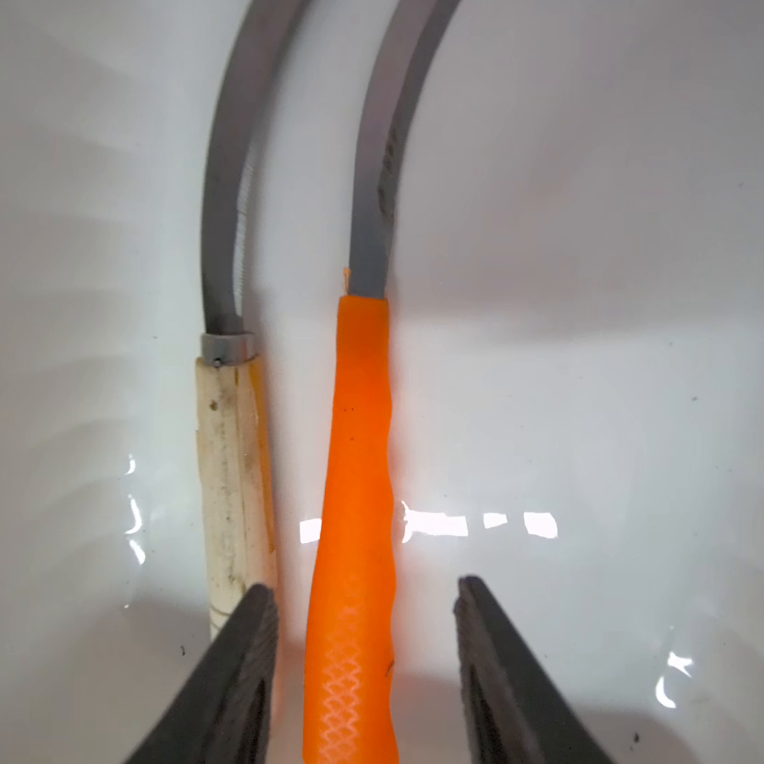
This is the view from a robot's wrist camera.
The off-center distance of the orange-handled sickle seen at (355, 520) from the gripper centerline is 0.5 centimeters to the left.
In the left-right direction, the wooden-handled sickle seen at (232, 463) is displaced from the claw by 4.4 centimeters to the left.
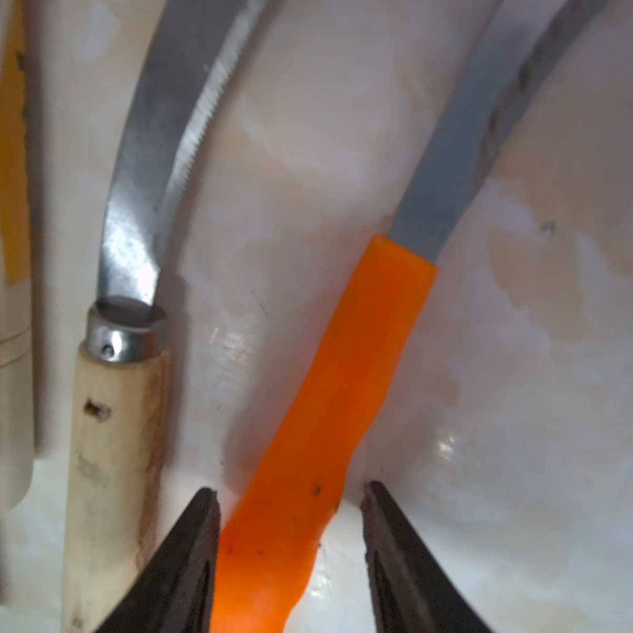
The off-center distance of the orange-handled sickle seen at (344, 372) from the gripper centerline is 1.1 centimeters to the right.
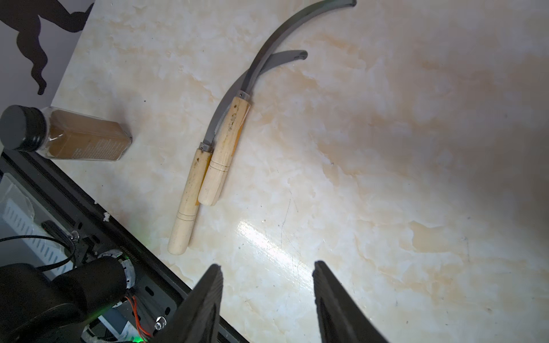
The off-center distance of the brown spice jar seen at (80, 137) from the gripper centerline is 20.9 centimeters to the left.
